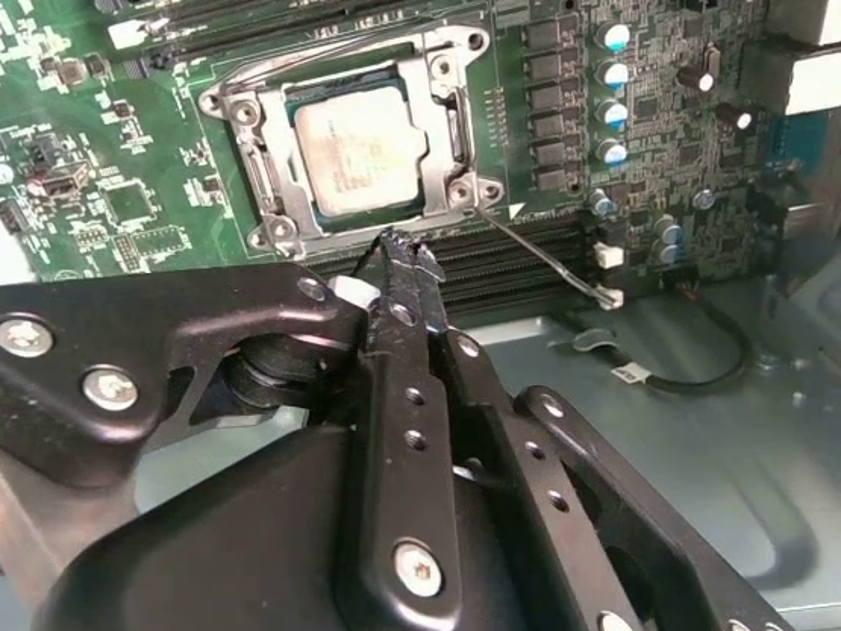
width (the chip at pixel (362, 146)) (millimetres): 45
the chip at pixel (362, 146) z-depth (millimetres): 215
